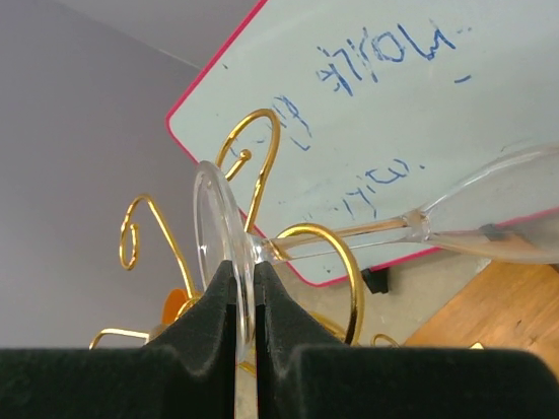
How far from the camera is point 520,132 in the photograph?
35.6 centimetres

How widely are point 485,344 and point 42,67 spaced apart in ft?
2.426

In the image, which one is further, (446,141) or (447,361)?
(446,141)

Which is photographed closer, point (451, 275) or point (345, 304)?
point (451, 275)

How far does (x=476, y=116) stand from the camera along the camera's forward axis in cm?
36.5

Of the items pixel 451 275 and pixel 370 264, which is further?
pixel 370 264

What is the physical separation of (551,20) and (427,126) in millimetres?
113

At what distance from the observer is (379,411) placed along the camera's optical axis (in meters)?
0.032

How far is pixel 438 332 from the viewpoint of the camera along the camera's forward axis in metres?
0.448

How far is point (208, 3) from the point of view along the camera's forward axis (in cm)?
60.8

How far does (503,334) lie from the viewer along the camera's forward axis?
0.400 m

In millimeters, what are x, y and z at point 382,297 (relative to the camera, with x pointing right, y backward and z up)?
(124, -536, -107)

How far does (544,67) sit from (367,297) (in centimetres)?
32.1

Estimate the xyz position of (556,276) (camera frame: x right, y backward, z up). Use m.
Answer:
(0.230, -0.378, -0.056)

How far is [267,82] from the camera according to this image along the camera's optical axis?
1.436ft

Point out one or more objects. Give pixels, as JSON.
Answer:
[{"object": "wine glass rack", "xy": [346, 262]}, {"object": "clear wine glass", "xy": [523, 201]}]

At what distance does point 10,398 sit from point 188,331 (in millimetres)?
54

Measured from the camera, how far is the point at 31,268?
0.709 meters
